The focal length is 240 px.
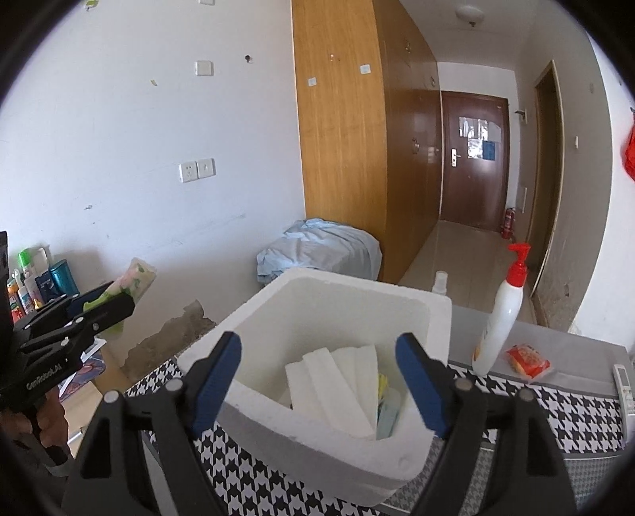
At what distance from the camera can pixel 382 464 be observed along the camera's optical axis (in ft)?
0.29

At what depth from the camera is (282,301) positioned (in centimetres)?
24.4

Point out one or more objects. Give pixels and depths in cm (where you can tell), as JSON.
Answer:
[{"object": "pump bottle", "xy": [501, 316], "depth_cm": 23.9}, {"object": "red packet", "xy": [528, 360]}, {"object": "checked cloth", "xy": [575, 416]}, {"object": "foam box", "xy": [277, 416], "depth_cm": 11.7}]

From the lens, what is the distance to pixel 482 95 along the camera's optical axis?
2.13 meters

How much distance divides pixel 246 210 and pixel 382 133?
2.801 ft

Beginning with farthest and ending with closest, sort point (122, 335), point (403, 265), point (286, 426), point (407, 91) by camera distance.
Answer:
point (403, 265) > point (407, 91) > point (122, 335) > point (286, 426)

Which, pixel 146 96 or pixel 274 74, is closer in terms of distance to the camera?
pixel 146 96

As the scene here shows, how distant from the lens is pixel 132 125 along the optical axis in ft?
2.03

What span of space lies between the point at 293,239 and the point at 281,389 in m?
1.24

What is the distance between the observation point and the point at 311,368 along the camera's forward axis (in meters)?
0.24

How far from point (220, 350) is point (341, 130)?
4.754 ft

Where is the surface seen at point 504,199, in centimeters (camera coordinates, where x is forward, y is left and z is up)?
(263.6, -269.3, 101.3)

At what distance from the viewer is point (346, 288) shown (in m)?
0.24

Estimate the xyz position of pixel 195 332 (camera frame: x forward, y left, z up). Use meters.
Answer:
(1.122, 0.635, -0.321)

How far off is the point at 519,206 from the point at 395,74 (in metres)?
2.54

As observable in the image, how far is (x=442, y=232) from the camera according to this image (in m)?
2.92

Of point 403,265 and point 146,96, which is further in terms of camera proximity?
point 403,265

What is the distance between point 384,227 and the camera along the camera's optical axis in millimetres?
1384
